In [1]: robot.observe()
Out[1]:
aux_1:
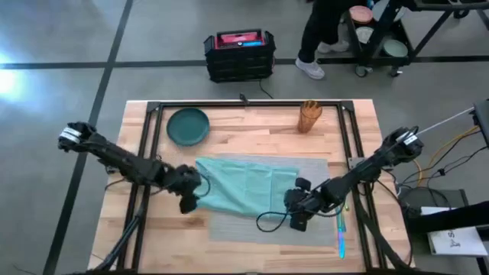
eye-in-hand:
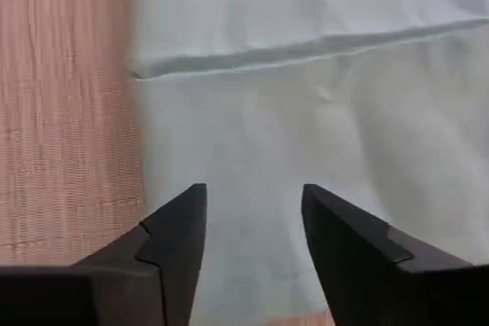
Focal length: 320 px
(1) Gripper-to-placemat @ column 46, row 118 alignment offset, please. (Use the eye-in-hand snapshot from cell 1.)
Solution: It needs 4.1 inches to the left and 0.5 inches up.
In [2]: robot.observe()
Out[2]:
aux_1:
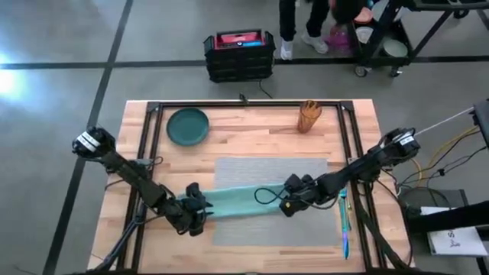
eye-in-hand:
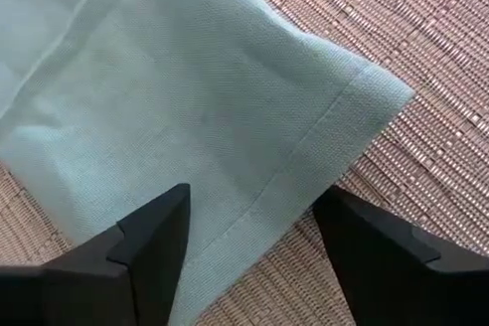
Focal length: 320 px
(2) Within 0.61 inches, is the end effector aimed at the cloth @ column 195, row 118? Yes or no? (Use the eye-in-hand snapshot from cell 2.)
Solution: no
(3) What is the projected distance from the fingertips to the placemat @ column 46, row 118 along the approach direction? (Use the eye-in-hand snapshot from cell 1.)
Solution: Around 2.4 inches to go.
